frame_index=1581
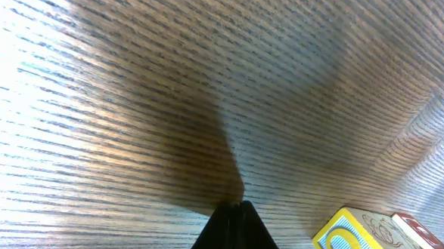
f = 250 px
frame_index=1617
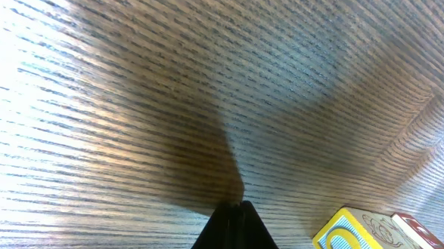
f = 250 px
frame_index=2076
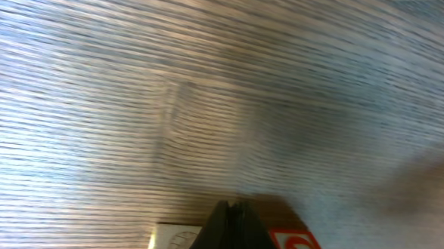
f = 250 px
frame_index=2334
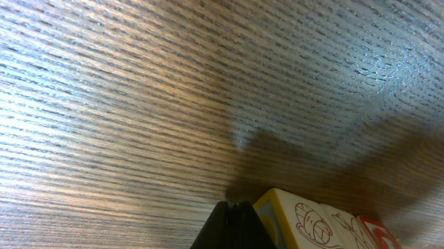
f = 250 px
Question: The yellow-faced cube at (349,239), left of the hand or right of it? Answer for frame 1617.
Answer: right

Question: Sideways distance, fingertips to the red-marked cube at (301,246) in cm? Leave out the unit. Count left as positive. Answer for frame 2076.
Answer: -3.6

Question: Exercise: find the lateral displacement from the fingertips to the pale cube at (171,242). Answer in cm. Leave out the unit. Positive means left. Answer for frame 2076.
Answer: 2.9

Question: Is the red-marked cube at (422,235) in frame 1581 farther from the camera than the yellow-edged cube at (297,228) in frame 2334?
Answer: Yes.

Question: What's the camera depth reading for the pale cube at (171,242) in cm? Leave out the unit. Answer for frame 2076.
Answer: 11.3

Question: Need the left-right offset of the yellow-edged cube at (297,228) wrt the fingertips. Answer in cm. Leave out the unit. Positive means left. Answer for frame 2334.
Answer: -2.3

